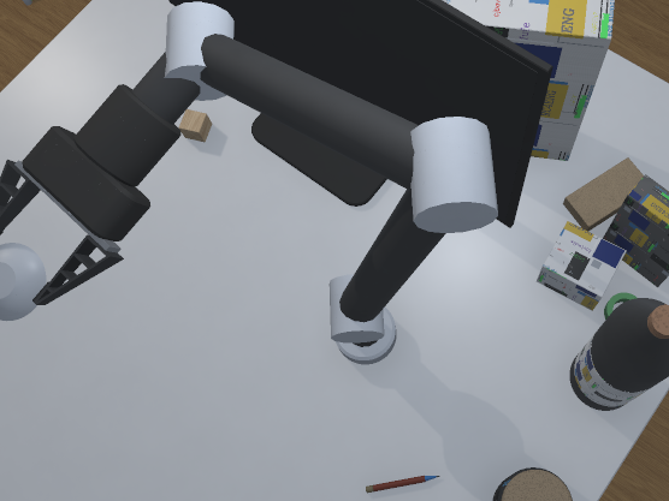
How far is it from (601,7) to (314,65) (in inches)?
14.25

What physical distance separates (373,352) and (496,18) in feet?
1.464

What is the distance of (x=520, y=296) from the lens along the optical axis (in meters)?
1.068

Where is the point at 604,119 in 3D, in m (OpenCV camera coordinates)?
(0.400, -0.194, 1.139)

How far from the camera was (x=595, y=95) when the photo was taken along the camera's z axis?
115.4 centimetres

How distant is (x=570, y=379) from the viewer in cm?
101.4

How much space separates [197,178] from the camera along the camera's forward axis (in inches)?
46.78

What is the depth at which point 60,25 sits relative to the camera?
2321 mm

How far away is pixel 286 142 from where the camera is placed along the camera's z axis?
1179 millimetres

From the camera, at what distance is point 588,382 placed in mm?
925

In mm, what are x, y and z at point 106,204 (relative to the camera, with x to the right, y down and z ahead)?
(-208, -42, 741)

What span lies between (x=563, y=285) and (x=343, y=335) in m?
0.312

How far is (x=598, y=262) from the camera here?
999 millimetres

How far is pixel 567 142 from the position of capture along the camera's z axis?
3.515 feet

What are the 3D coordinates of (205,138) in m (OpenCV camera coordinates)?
(-0.193, -0.168, 1.203)
